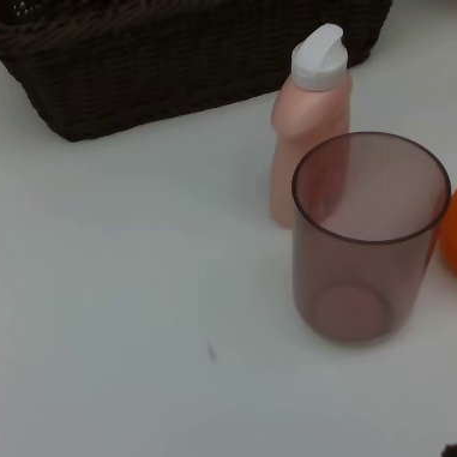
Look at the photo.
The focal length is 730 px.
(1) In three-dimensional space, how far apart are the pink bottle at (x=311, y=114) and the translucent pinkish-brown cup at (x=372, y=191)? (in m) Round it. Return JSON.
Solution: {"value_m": 0.05}
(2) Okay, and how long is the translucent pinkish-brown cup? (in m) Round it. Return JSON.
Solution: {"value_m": 0.11}
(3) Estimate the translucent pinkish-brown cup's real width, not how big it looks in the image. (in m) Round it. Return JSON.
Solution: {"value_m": 0.06}
